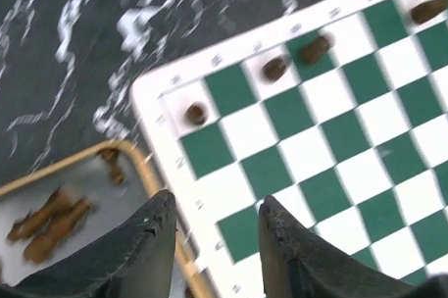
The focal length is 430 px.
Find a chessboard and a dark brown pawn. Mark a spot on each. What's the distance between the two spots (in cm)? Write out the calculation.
Chessboard: at (369, 113), depth ≈ 35.8 cm
Dark brown pawn: at (429, 8), depth ≈ 33.9 cm
Gap in the image plane ≈ 9.4 cm
Depth gap = 35.8 - 33.9 = 1.9 cm
Total distance = √(gap in the image plane² + depth gap²) = √(9.4² + 1.9²) = 9.6 cm
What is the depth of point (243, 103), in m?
0.35
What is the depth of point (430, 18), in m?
0.35
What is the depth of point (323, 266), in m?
0.08
